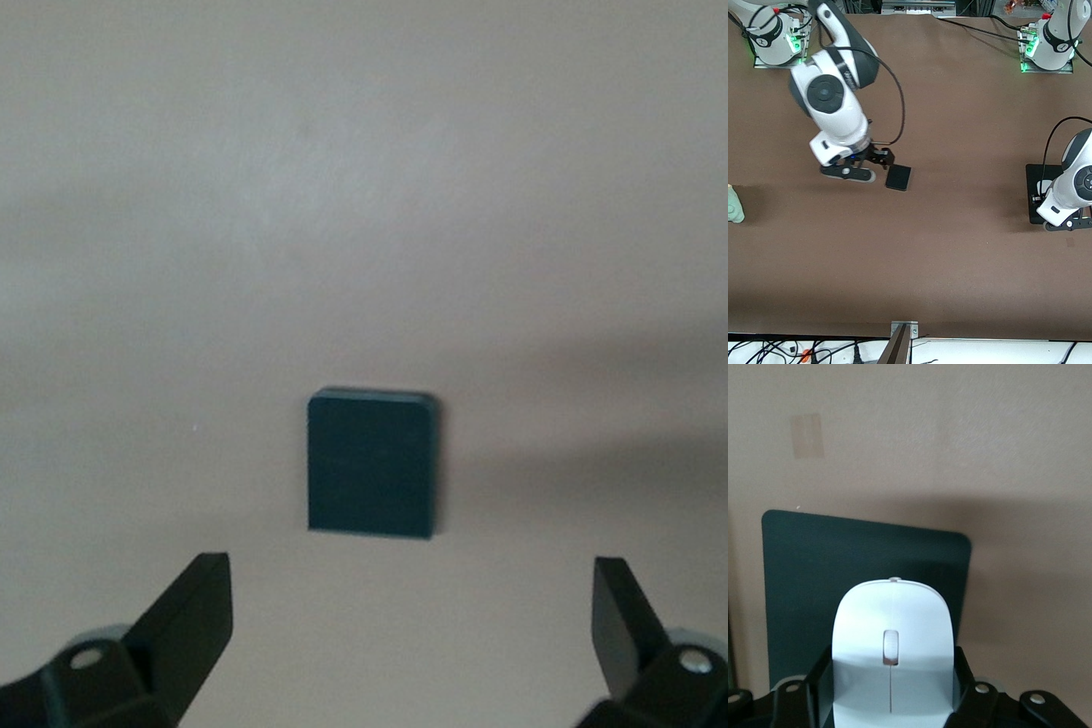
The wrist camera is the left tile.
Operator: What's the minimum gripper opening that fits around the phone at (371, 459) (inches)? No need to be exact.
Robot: ~3 inches
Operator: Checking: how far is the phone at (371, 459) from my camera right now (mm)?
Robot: ~343 millimetres
